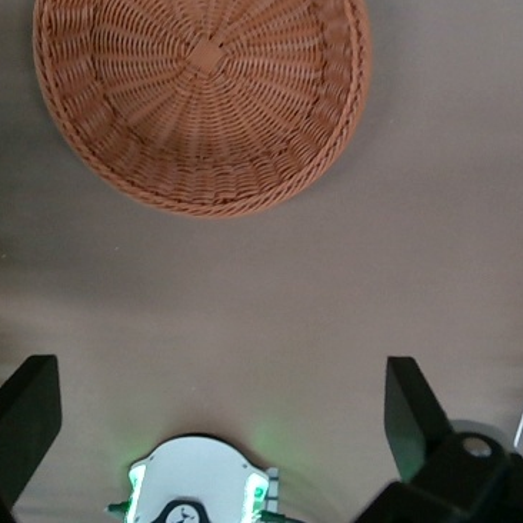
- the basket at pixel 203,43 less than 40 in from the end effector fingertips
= yes
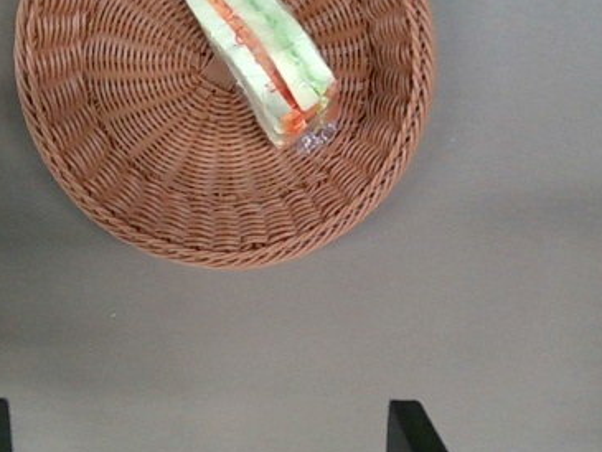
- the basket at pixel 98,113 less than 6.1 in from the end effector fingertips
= no
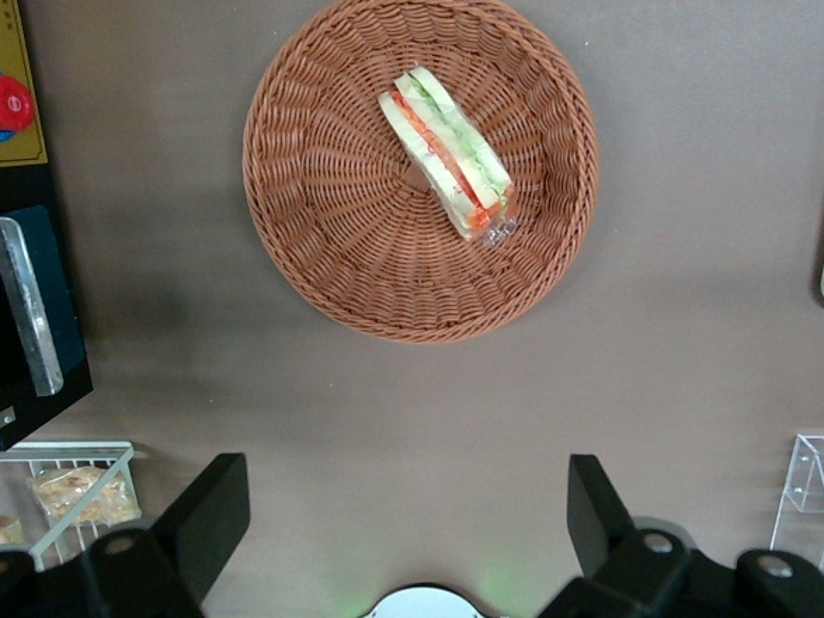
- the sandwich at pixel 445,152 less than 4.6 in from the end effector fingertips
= no
